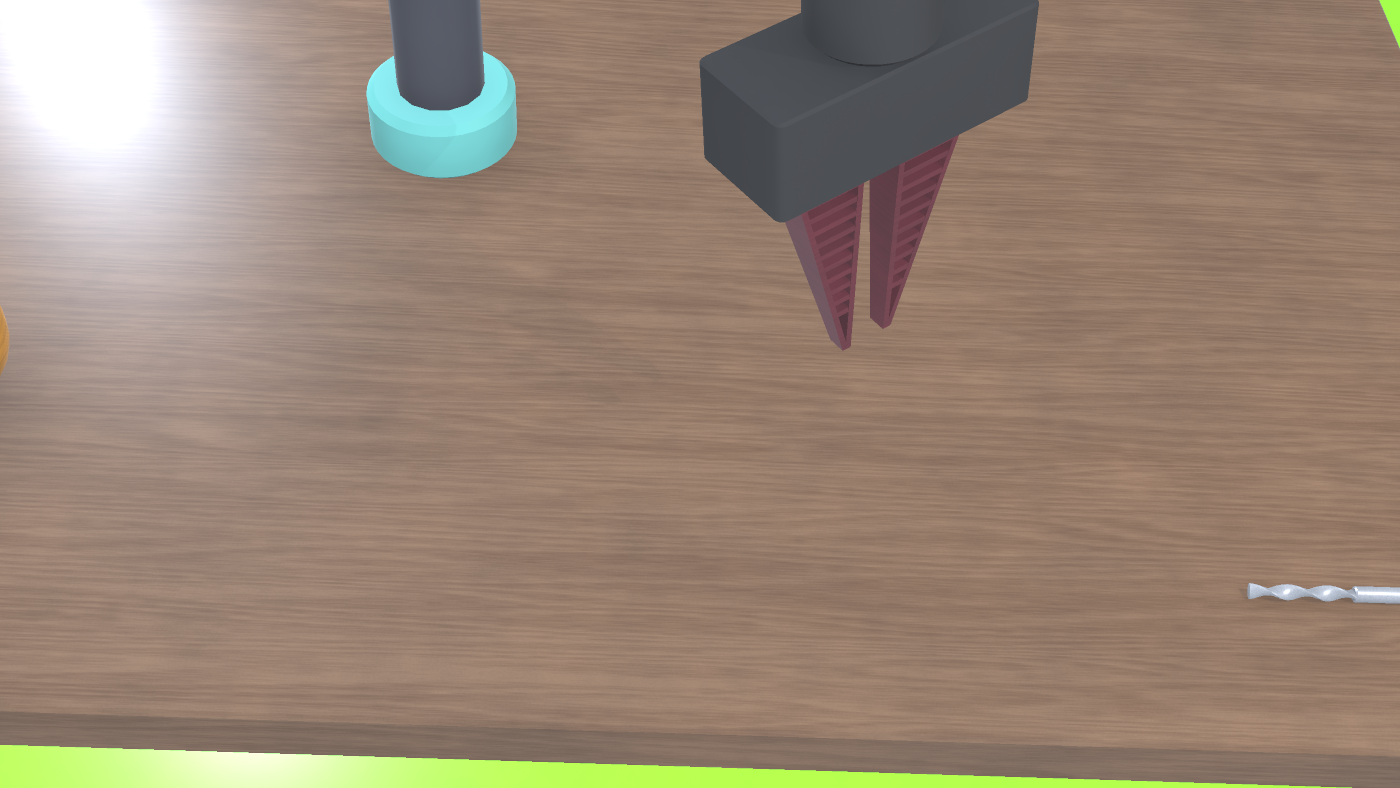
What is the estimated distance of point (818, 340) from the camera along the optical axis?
83.8 centimetres

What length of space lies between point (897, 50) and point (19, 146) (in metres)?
0.53

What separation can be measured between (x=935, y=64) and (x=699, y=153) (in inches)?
13.31

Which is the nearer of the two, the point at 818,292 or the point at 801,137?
the point at 801,137

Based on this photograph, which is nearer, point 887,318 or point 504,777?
point 887,318

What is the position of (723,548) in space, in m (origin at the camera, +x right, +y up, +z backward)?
(0.010, -0.067, -0.752)

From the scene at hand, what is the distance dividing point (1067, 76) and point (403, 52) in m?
0.38

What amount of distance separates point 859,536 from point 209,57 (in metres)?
0.47

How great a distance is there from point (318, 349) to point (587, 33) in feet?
0.92

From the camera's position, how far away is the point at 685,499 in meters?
0.77

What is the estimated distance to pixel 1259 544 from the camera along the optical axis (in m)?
0.77

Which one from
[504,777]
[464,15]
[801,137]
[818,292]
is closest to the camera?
[801,137]

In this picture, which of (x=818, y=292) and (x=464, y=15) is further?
(x=464, y=15)

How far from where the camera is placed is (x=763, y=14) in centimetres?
101.3

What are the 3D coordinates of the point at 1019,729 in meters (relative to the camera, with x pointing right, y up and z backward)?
(0.129, -0.135, -0.698)

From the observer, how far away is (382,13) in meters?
1.00

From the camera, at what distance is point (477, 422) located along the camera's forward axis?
0.79 meters

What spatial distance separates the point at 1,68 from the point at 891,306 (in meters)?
0.54

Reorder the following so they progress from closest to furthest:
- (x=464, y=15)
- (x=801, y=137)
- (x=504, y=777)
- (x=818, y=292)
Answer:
1. (x=801, y=137)
2. (x=818, y=292)
3. (x=464, y=15)
4. (x=504, y=777)

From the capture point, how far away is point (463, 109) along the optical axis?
34.93 inches

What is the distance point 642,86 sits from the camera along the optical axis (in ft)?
3.16

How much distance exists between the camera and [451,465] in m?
0.78

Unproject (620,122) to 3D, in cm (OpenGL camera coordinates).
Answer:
(-4.3, 14.8, -94.1)
